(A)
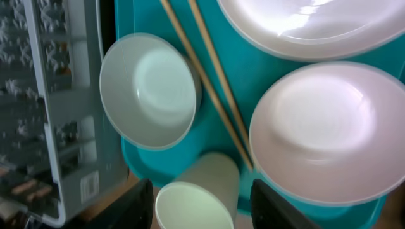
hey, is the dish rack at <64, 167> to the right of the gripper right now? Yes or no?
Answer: No
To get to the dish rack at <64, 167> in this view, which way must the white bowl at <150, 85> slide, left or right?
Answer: Left
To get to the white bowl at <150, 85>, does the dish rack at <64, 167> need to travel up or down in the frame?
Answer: Up
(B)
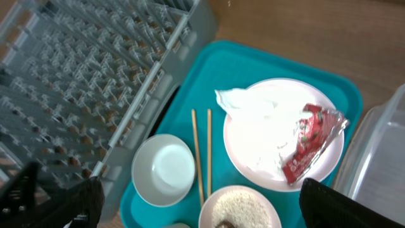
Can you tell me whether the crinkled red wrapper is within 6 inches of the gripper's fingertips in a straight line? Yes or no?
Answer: No
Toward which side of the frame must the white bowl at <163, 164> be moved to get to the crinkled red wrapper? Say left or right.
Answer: Right
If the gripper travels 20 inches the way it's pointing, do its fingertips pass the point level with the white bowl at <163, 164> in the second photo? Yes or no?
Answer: Yes
